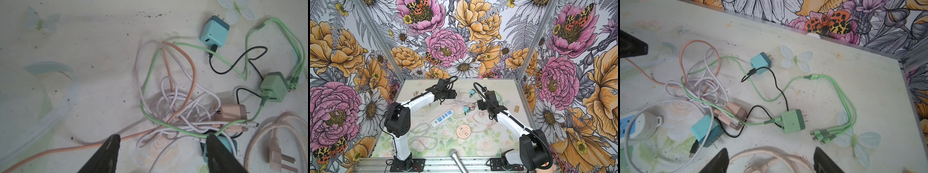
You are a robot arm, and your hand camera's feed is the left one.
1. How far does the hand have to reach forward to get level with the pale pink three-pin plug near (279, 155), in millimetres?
roughly 77 mm
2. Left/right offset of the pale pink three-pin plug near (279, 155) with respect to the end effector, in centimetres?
right: 20.3 cm
